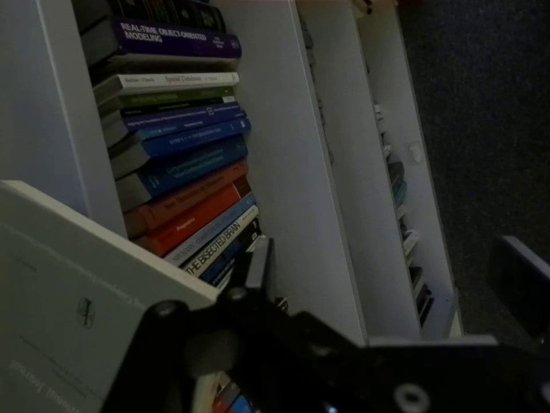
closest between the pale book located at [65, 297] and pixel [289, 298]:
The pale book located at [65, 297]
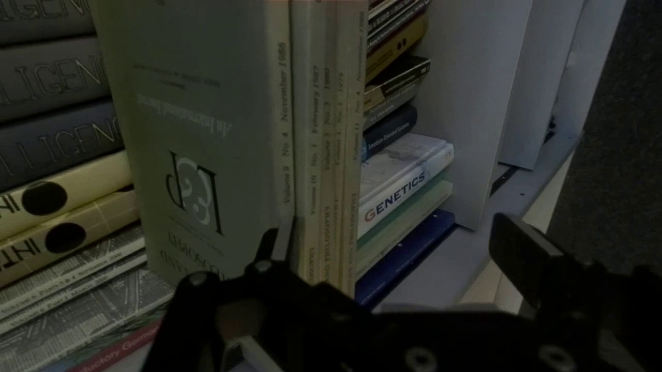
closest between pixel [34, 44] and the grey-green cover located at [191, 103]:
The grey-green cover located at [191, 103]
